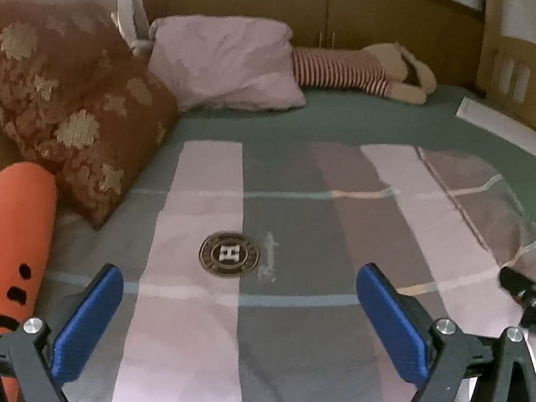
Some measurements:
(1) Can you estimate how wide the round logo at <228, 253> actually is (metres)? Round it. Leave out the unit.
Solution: 0.08
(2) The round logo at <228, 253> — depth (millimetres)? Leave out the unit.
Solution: 384
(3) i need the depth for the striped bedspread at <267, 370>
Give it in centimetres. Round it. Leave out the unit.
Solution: 25
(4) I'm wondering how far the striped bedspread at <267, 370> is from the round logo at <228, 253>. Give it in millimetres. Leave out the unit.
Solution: 172
